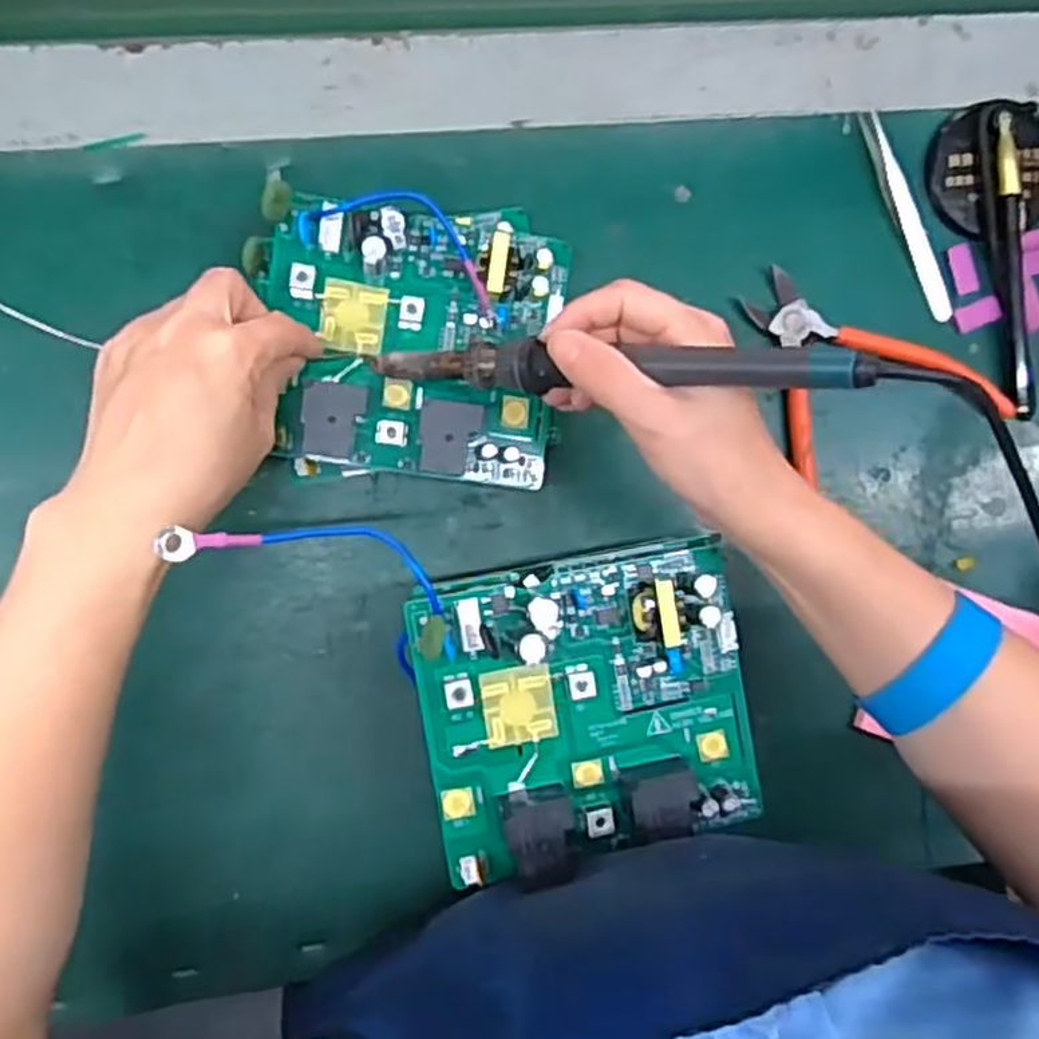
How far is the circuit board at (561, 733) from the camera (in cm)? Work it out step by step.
Opposite edges: (423, 742), (744, 683)
True size ≈ 12.8 cm
Size in the image = √((744 − 423)² + (742 − 683)²) = 326 px
Focal length ≈ 900 px
Distance = focal length × true size ÷ size in the image = 900 × 12.8 ÷ 326 = 35.3 cm
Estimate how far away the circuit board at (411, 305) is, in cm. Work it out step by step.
Opposite edges: (254, 283), (567, 283)
True size ≈ 13.7 cm
Size in the image = 567 − 254 = 313 px
Distance = focal length × true size ÷ size in the image = 900 × 13.7 ÷ 313 = 39.4 cm
